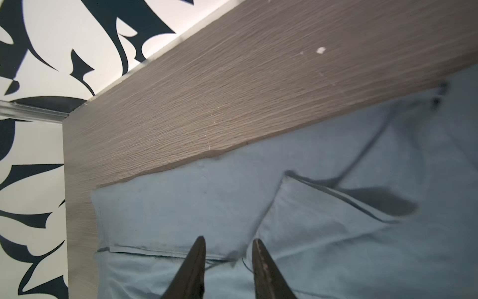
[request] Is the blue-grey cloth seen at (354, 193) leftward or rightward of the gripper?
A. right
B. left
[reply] A
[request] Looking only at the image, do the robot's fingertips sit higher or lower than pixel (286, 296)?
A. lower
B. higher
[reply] B
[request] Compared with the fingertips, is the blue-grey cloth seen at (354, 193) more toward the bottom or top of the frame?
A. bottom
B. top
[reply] B
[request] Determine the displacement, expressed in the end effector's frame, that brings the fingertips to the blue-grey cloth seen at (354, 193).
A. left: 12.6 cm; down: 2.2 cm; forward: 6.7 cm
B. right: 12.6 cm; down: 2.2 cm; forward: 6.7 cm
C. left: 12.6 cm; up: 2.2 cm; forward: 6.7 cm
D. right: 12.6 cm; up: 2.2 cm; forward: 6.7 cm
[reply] B
